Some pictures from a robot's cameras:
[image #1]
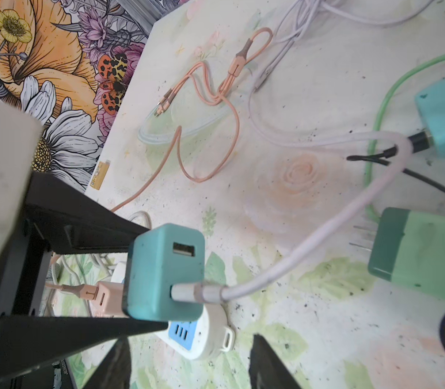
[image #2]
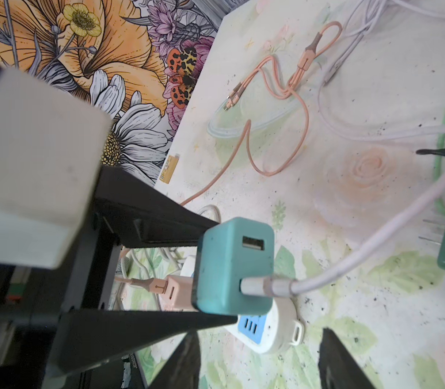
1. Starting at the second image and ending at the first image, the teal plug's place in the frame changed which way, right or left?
left
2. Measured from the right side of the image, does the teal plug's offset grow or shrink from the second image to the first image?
grow
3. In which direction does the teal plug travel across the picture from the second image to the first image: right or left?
left
